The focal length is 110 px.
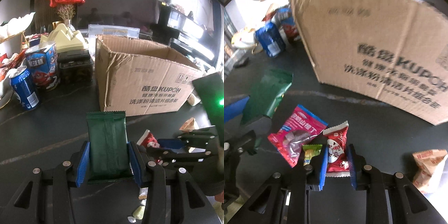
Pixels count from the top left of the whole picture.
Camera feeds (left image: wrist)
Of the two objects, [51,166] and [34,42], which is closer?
[51,166]

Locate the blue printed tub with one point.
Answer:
(43, 68)

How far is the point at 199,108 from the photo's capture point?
0.320 meters

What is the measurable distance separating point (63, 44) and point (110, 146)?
366 mm

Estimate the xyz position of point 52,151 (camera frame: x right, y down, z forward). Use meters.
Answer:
(-0.117, 0.077, 0.176)

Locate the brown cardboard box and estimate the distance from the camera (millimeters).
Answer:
[144,82], 174 millimeters

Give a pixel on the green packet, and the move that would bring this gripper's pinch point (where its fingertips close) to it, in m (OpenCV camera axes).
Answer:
(107, 143), offset (-0.001, -0.006, -0.011)

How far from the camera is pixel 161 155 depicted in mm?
122

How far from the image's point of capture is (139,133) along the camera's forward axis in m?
0.224

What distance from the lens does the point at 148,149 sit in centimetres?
15.5

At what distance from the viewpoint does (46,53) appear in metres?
0.201

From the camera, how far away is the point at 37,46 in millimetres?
234

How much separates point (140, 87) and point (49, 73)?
24.5cm

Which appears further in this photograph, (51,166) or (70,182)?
(51,166)

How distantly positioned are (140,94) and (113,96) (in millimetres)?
52

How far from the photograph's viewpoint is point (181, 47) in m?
1.290

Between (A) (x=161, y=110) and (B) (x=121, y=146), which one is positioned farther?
(A) (x=161, y=110)

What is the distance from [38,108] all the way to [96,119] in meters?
0.208

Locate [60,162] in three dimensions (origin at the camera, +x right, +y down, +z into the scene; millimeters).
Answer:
(-96, 94, 164)

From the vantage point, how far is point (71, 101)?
265 millimetres
